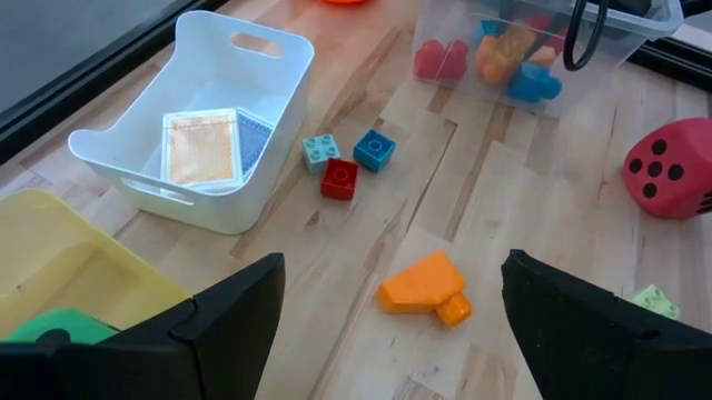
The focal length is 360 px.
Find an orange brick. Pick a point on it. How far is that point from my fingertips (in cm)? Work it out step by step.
Where the fingertips would meet: pixel (392, 266), depth ≈ 11.0 cm
Orange brick: pixel (421, 287), depth ≈ 28.9 cm
Ahead = object depth - fingertip depth = 28.9 - 11.0 = 17.9 cm
Right of the fingertips ≈ 4.0 cm
Down from the fingertips ≈ 4.8 cm
Total distance = sqrt(ahead^2 + right^2 + down^2) = sqrt(17.9^2 + 4.0^2 + 4.8^2) = 19.0 cm
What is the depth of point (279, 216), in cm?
33.9
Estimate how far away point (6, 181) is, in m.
0.323
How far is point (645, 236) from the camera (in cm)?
38.1
